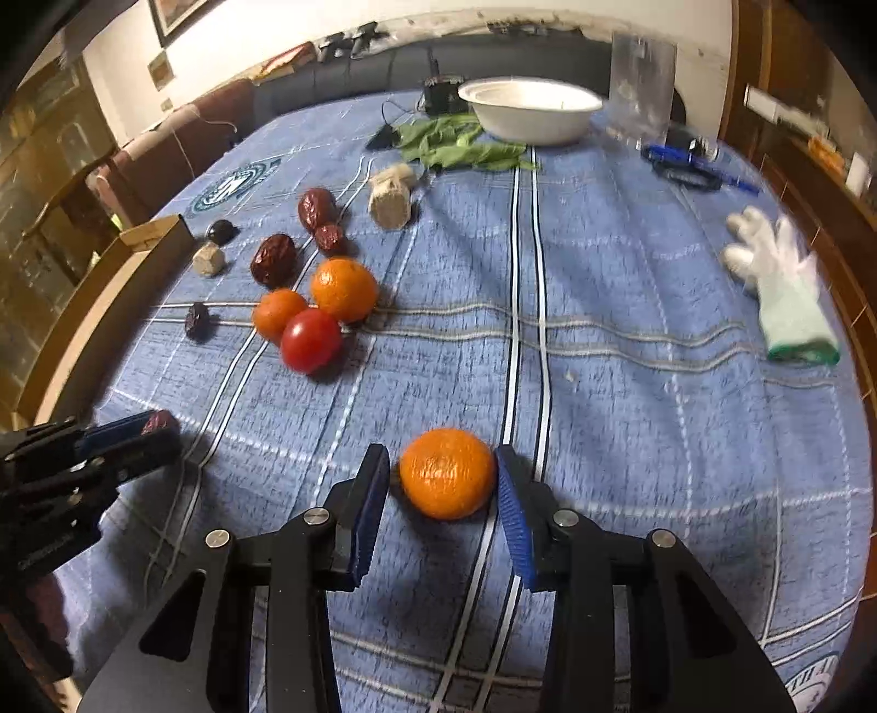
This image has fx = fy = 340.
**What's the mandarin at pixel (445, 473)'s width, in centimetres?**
3.1

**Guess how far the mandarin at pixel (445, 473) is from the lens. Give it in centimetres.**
10.0

